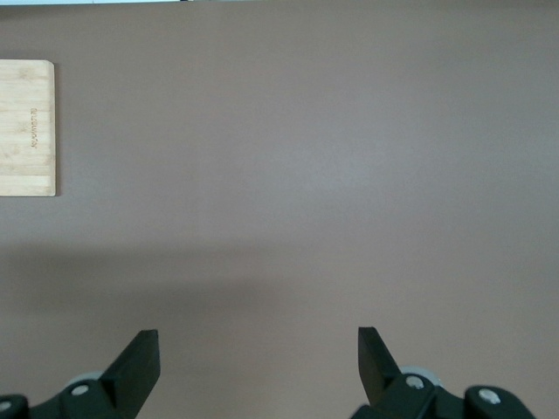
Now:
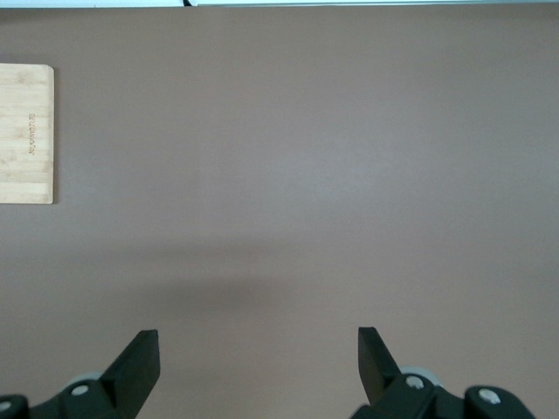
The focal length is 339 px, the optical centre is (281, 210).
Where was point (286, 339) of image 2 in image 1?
[285, 325]
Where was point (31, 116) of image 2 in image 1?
[32, 111]
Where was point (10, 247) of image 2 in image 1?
[14, 239]
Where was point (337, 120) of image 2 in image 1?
[331, 110]
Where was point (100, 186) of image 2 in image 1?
[101, 178]
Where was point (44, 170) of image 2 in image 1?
[47, 163]
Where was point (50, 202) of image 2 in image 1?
[53, 194]
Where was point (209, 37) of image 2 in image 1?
[205, 31]
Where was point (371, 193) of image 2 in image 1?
[365, 181]
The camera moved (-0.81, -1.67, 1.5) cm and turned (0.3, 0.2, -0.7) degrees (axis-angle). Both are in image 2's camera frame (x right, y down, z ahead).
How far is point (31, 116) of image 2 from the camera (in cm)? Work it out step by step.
Match in image 1: (32, 111)
Lens distortion: small
Corrected for the turn = (32, 111) rotated by (-0.3, -0.2, 0.7) degrees = (32, 110)
Shift in y = 110 - 116 = -6 px, too small to triangulate
Depth: about 57.9 cm
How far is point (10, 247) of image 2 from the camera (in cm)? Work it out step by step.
Match in image 1: (14, 239)
Lens distortion: small
Corrected for the turn = (14, 239) rotated by (-0.3, -0.2, 0.7) degrees = (12, 238)
Shift in y = 238 - 247 = -9 px, too small to triangulate
Depth: about 59.9 cm
